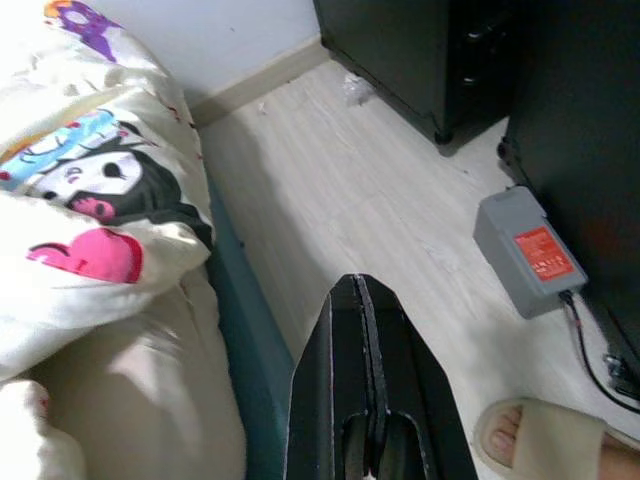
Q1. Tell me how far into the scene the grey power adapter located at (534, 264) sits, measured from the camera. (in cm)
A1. 59.7 cm

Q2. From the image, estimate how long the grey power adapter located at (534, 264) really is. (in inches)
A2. 7.9 in

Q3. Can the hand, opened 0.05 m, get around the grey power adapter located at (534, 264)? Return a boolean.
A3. false

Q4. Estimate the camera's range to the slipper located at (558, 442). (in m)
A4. 0.544 m

